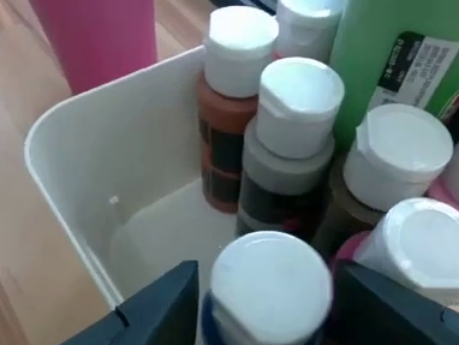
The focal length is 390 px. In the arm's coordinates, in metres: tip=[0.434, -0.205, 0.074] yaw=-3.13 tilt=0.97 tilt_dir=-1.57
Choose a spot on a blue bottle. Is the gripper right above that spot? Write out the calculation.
Blue bottle: at (262, 315)
Spot straight below the gripper: (275, 279)
Offset right in the image ≈ -0.005 m
Offset up in the image ≈ -0.017 m
Image right, in the arm's axes = (cos(yaw), sin(yaw)) = (cos(-3.13), sin(-3.13)) = (-1.000, -0.012)
Image up, in the arm's axes = (-sin(yaw), cos(yaw)) = (0.012, -1.000)
Move = offset right × image right + offset up × image up = -0.005 × (-1.000, -0.012) + (-0.017) × (0.012, -1.000) = (0.005, 0.017) m
New position = tip + move = (0.434, -0.205) + (0.005, 0.017) = (0.439, -0.188) m
Distance to move = √(0.005² + 0.017²) = 0.018 m
Lined up (within 0.02 m)? 0.018 < 0.02, so yes
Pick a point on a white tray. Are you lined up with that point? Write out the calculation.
White tray: at (78, 180)
Spot straight below the gripper: (275, 279)
Offset right in the image ≈ -0.076 m
Offset up in the image ≈ 0.057 m
Image right, in the arm's axes = (cos(yaw), sin(yaw)) = (cos(-3.13), sin(-3.13)) = (-1.000, -0.012)
Image up, in the arm's axes = (-sin(yaw), cos(yaw)) = (0.012, -1.000)
Move = offset right × image right + offset up × image up = -0.076 × (-1.000, -0.012) + 0.057 × (0.012, -1.000) = (0.077, -0.056) m
New position = tip + move = (0.434, -0.205) + (0.077, -0.056) = (0.511, -0.261) m
Distance to move = √(0.077² + (-0.056)²) = 0.095 m
Lined up (within 0.02 m)? 0.095 ≥ 0.02, so no
